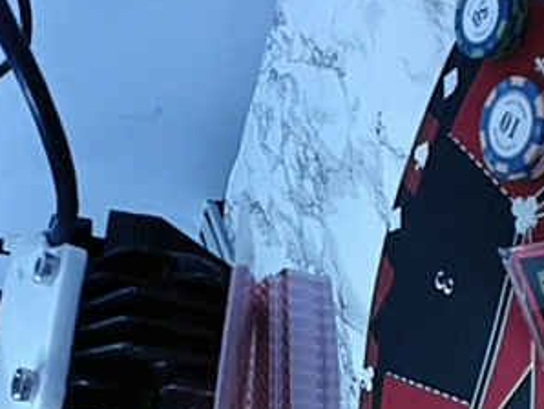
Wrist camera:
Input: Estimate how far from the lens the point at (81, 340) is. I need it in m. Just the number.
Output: 0.118
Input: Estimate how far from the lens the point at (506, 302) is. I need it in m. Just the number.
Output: 0.259
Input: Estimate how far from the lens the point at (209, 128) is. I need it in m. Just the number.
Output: 0.702
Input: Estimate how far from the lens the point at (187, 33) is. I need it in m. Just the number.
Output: 0.631
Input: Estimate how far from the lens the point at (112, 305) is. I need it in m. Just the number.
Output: 0.115
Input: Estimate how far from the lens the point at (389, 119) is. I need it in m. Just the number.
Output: 0.372
